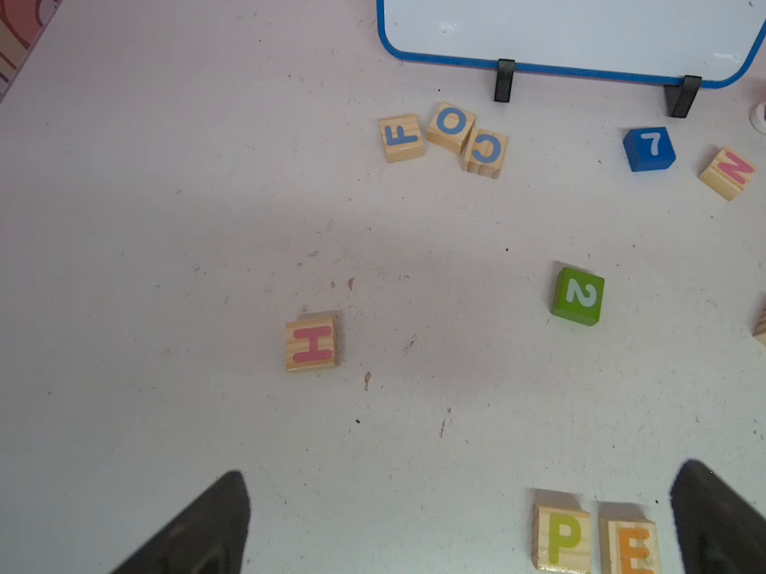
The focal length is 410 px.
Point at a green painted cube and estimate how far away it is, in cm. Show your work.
Pixel: (577, 302)
Endpoints: (572, 321), (585, 273)
Apparent size = sqrt((585 - 572)**2 + (321 - 273)**2) = 50 px
Physical size ~ 3.3 cm
Depth = focal length * physical size / apparent size = 410 * 3.3 / 50 = 27.1 cm
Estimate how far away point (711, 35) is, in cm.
31.3
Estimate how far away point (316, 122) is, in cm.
33.2
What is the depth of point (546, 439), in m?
0.258
